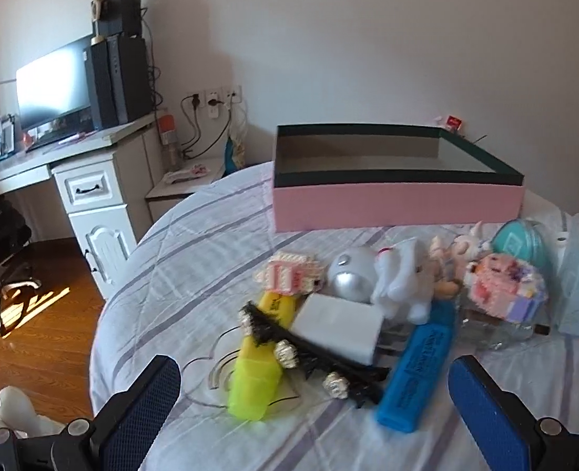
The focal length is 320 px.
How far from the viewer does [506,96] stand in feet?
4.351

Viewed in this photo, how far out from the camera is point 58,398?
85.9 cm

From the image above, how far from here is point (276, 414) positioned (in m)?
0.149

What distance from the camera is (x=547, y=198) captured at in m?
1.598

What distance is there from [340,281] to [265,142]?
4.575 feet

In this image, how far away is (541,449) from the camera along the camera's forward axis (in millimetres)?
47

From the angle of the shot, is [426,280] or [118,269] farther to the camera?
[118,269]

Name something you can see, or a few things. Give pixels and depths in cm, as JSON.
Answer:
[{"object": "blue highlighter", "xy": [419, 366], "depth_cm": 15.4}, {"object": "black beaded hair clip", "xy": [314, 360], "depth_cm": 16.2}, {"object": "white charger", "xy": [338, 326], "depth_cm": 17.6}, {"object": "teal tin", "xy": [525, 242], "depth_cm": 18.5}, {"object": "white plush toy", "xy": [404, 281], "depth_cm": 17.0}, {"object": "yellow highlighter", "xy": [256, 371], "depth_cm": 15.9}]

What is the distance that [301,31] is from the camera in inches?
49.10

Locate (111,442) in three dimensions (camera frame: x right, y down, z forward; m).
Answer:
(-0.046, 0.051, 0.060)

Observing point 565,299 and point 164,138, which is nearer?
point 565,299

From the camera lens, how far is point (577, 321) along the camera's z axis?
155mm

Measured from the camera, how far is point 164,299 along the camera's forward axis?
0.235 m

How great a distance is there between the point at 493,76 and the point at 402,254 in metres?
1.701

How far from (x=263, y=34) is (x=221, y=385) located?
1473 mm

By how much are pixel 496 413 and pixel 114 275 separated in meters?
1.405

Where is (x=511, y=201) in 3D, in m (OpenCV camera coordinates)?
(0.252, -0.045, 0.305)

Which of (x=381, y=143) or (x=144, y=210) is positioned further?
(x=144, y=210)
